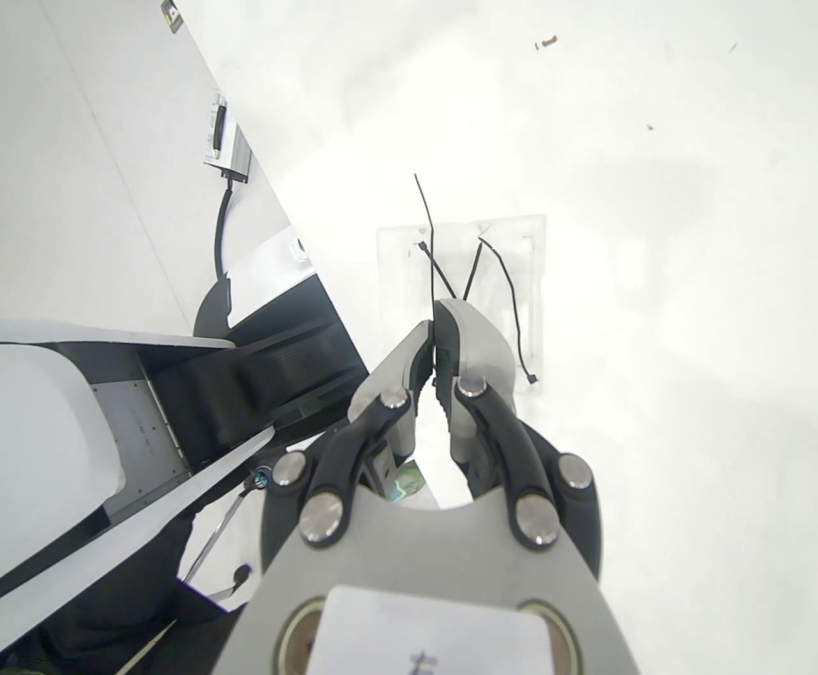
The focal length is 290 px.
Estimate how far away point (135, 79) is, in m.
1.165
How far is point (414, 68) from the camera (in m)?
0.190
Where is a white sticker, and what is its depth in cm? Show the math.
Location: (367, 631)
Opposite edges: (318, 630), (547, 630)
Apparent size = 547 - 318 = 229 px
True size: about 3.5 cm
Depth = focal length * true size / apparent size = 290 * 3.5 / 229 = 4.4 cm
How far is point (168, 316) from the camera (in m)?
1.242
